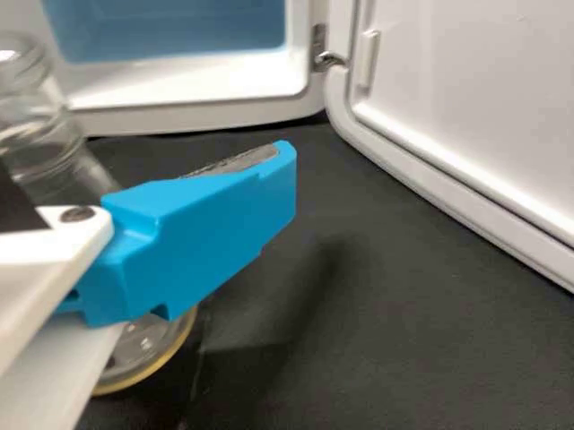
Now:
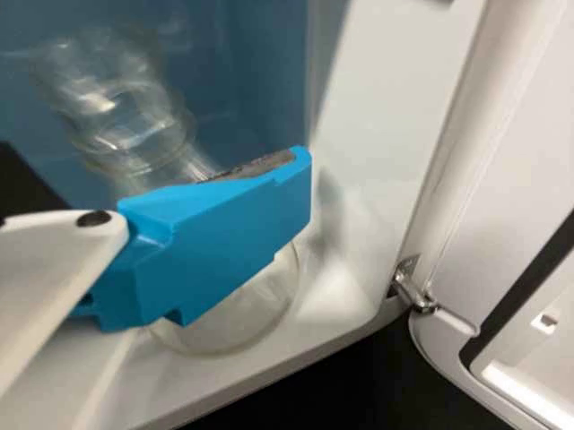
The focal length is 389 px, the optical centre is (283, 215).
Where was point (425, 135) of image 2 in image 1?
out of view
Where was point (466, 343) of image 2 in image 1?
[345, 82]
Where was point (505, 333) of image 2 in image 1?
[359, 55]
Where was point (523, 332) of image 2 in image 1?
[364, 47]
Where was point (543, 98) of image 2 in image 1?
out of view
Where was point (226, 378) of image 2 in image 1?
[206, 96]
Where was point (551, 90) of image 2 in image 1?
out of view
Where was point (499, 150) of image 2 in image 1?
out of view
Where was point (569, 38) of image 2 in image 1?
out of view
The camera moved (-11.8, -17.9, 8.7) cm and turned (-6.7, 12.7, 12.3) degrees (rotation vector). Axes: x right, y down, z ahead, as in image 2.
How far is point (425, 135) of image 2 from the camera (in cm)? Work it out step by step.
Same point in image 1: out of view, so can't triangulate
Depth by eye: about 12.0 cm
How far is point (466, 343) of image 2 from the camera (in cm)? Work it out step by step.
Same point in image 1: (345, 82)
Lens distortion: small
With the camera's turn undone = (345, 82) rotated by (6.7, -12.7, -12.3) degrees = (224, 28)
Disparity in y = 28 - 343 = -315 px
Pixels from centre = 28 - 215 = -187 px
Depth = (focal length * move down - pixels from centre * move ahead) / disparity = (389 * (-17.9) - (-187) * 8.7) / (-315) = (-6963.1 - (-1626.9)) / (-315) = -5336.2 / (-315) = 16.9 cm
